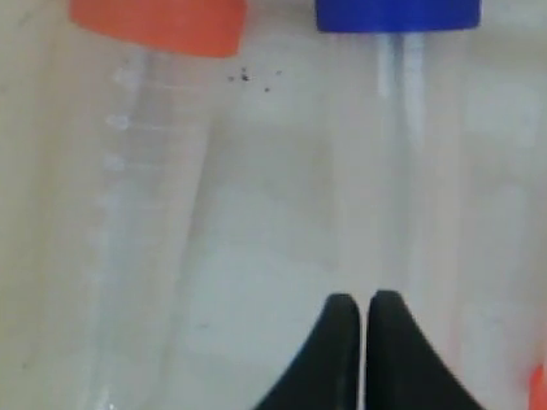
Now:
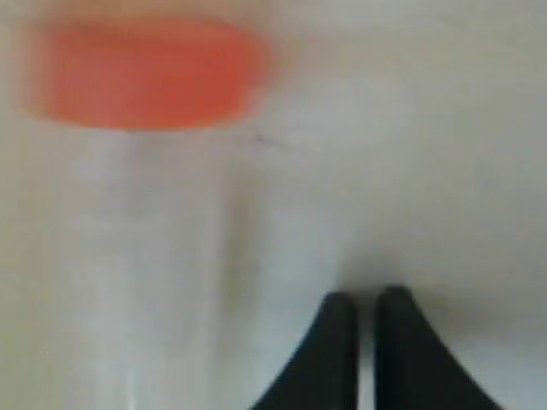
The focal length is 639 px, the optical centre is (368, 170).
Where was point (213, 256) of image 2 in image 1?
[109, 190]
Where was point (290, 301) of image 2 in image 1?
[176, 224]
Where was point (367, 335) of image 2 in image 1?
on the gripper
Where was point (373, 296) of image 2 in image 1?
on the gripper
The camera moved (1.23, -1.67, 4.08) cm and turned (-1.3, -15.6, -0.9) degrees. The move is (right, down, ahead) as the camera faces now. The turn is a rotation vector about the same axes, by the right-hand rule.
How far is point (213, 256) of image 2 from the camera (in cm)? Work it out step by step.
Match in image 1: (109, 190)
Lens distortion: small
With the camera's turn undone = (109, 190) rotated by (1.3, 15.6, 0.9) degrees = (296, 172)
Parallax in y = 172 - 256 = -84 px
Pixels from centre = 172 - 170 = 2 px
Depth = (focal length · move down - pixels from centre · move ahead) / parallax = (639 · (-1.67) - 2 · 4.08) / (-84) = (-1067.13 - 8.16) / (-84) = -1075.29 / (-84) = 12.8 cm
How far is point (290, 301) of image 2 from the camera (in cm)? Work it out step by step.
Match in image 1: (176, 224)
Lens distortion: small
With the camera's turn undone = (176, 224) rotated by (1.3, 15.6, 0.9) degrees = (355, 206)
Parallax in y = 206 - 301 = -95 px
Pixels from centre = 206 - 170 = 36 px
Depth = (focal length · move down - pixels from centre · move ahead) / parallax = (639 · (-1.67) - 36 · 4.08) / (-95) = (-1067.13 - 146.88) / (-95) = -1214.01 / (-95) = 12.8 cm
